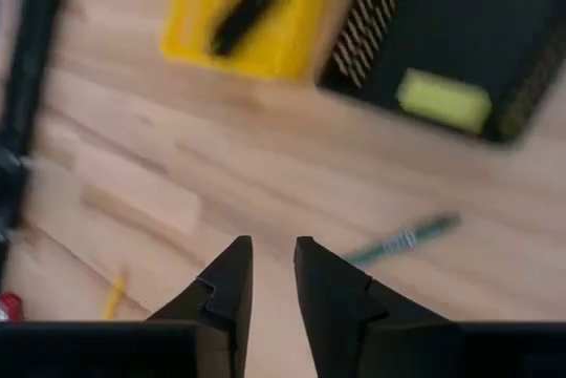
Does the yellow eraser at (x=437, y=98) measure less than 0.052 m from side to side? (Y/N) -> Y
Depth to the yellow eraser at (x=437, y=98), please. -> 0.218 m
